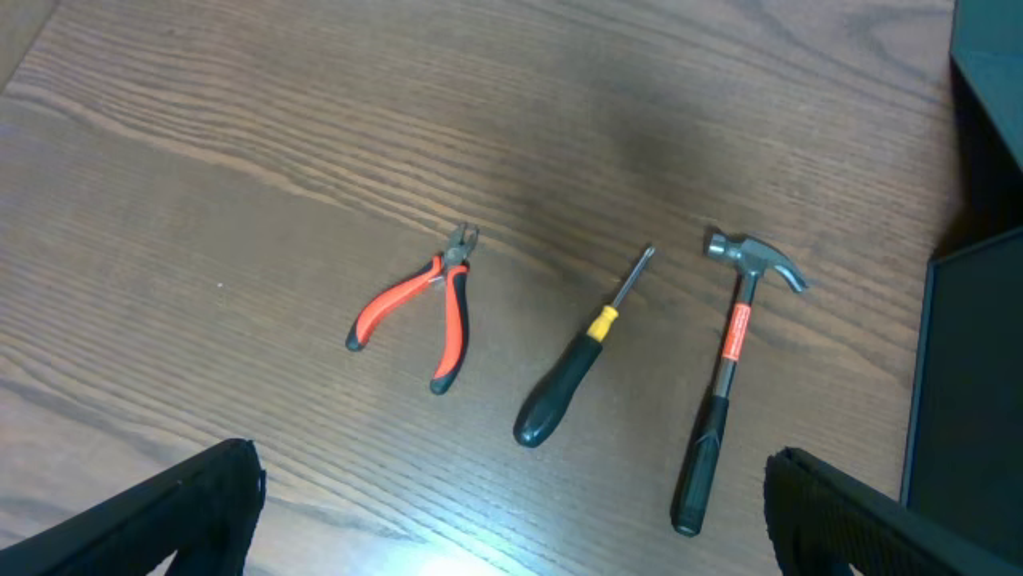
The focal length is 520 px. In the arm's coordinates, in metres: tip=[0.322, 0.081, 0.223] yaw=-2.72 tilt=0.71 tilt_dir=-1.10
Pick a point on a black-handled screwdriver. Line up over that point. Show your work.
Black-handled screwdriver: pixel (545, 407)
Where the gripper would land: (524, 439)
Offset right in the picture ≈ 0.013 m
Offset up in the picture ≈ 0.019 m
Picture right, in the arm's axes = (cos(yaw), sin(yaw)) = (cos(-2.72), sin(-2.72)) = (-0.912, -0.409)
Picture up, in the arm's axes = (-sin(yaw), cos(yaw)) = (0.409, -0.912)
Move = offset right × picture right + offset up × picture up = 0.013 × (-0.912, -0.409) + 0.019 × (0.409, -0.912) = (-0.004, -0.023) m
Goal = tip + move = (0.322, 0.081) + (-0.004, -0.023) = (0.318, 0.058) m
Distance to move = √((-0.004)² + (-0.023)²) = 0.023 m
Lined up before moving (within 0.02 m)? 0.023 ≥ 0.02, so no
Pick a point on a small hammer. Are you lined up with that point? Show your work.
Small hammer: pixel (752, 255)
Where the gripper would land: (524, 439)
Offset right in the picture ≈ 0.145 m
Offset up in the picture ≈ 0.116 m
Picture right, in the arm's axes = (cos(yaw), sin(yaw)) = (cos(-2.72), sin(-2.72)) = (-0.912, -0.409)
Picture up, in the arm's axes = (-sin(yaw), cos(yaw)) = (0.409, -0.912)
Move = offset right × picture right + offset up × picture up = 0.145 × (-0.912, -0.409) + 0.116 × (0.409, -0.912) = (-0.085, -0.165) m
Goal = tip + move = (0.322, 0.081) + (-0.085, -0.165) = (0.237, -0.084) m
Distance to move = √((-0.085)² + (-0.165)²) = 0.186 m
Lined up (within 0.02 m)? 0.186 ≥ 0.02, so no
